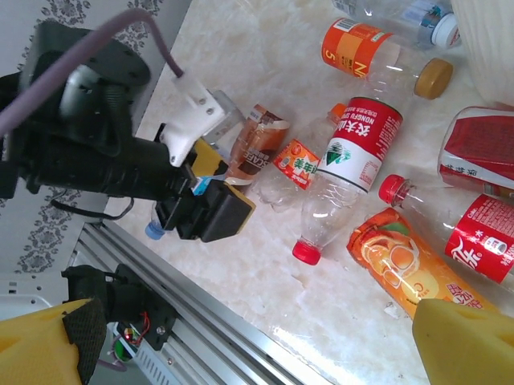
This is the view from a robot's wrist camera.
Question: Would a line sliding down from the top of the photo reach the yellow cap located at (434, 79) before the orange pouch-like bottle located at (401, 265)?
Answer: yes

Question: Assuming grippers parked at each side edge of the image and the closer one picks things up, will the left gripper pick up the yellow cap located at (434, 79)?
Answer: no

